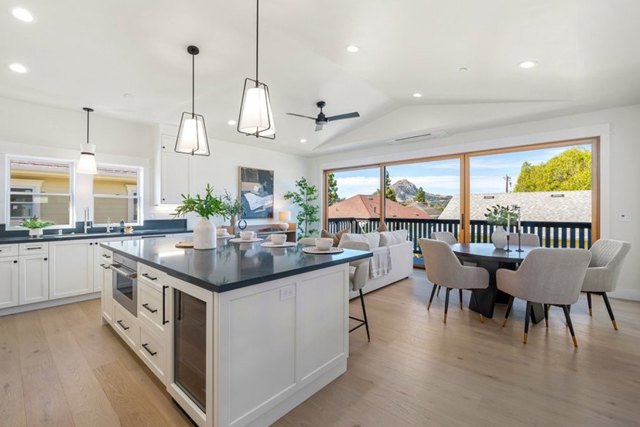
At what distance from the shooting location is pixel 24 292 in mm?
3662

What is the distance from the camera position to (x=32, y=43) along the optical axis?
2.93 m

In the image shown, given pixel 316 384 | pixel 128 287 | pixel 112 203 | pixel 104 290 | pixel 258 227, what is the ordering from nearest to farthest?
1. pixel 316 384
2. pixel 128 287
3. pixel 104 290
4. pixel 112 203
5. pixel 258 227

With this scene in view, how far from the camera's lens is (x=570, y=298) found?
2.78m

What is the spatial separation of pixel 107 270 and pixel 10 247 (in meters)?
1.61

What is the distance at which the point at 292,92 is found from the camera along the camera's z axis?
4.52 meters

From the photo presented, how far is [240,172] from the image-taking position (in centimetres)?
654

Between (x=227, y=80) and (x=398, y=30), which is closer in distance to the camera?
(x=398, y=30)

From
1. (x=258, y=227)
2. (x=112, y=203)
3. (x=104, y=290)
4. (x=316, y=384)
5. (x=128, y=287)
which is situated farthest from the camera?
(x=258, y=227)

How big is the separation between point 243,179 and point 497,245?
494 centimetres

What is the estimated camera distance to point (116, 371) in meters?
2.35

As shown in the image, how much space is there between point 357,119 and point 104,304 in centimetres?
497

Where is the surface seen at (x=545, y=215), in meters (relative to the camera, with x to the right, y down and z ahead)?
(3.75, 0.02, 5.00)

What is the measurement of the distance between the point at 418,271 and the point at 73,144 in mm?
6168

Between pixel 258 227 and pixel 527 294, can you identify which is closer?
pixel 527 294

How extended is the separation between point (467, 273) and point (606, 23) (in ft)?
8.04

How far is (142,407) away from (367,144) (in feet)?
18.7

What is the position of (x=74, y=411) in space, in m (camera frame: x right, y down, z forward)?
(-1.53, 1.23, 1.91)

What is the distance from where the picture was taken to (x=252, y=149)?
682 cm

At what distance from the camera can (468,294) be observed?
4.45 m

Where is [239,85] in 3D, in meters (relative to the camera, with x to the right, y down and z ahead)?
(-1.13, -1.81, 4.22)

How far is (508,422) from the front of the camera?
1800 millimetres
